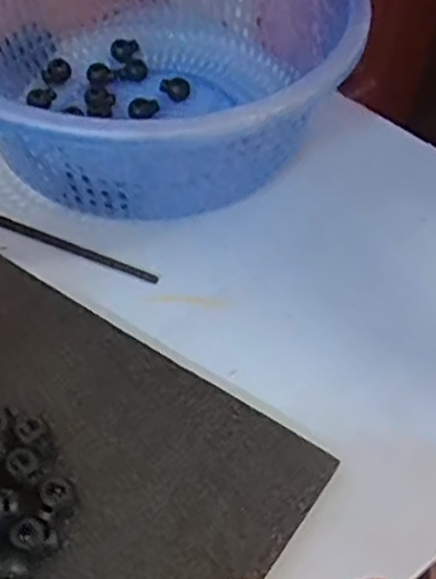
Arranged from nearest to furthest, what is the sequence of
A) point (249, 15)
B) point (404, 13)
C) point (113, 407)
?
point (113, 407)
point (249, 15)
point (404, 13)

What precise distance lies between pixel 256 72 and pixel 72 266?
0.242 meters

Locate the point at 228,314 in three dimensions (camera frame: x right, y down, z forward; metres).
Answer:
(0.006, 0.015, 0.430)

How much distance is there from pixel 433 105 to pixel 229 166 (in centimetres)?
156.5

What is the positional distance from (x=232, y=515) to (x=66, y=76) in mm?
384

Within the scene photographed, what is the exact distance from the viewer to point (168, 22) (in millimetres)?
609

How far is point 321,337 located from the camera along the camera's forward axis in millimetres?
425

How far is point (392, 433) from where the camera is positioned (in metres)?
0.389

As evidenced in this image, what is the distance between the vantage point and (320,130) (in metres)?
0.513

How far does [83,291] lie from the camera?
0.434 meters

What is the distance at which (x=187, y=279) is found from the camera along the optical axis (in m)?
0.442

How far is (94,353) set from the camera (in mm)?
393

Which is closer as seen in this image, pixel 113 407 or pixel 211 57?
pixel 113 407

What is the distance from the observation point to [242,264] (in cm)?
45.1

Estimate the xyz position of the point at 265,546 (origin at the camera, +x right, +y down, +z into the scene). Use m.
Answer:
(0.021, 0.117, 0.325)

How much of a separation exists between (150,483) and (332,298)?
0.168 meters

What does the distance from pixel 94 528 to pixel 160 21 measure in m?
0.433

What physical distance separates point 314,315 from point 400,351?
0.178ft

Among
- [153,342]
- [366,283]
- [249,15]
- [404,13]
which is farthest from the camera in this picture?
[404,13]

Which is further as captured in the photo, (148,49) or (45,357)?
(148,49)

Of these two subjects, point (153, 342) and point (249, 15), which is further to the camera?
point (249, 15)

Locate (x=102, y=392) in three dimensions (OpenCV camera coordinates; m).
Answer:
(-0.061, 0.054, 0.378)

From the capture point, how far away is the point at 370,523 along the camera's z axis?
0.365m
